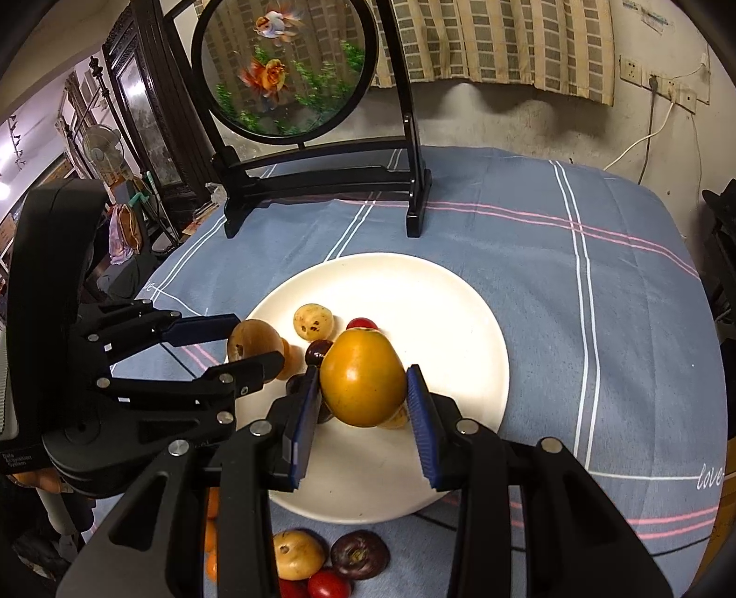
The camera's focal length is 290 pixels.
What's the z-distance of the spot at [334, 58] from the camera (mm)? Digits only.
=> 262
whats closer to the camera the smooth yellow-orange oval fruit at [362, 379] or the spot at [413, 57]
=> smooth yellow-orange oval fruit at [362, 379]
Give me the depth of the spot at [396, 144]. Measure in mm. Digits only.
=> 338
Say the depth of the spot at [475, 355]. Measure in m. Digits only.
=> 0.221
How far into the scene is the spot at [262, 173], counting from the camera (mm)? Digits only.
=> 598
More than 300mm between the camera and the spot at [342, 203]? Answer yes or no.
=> Yes
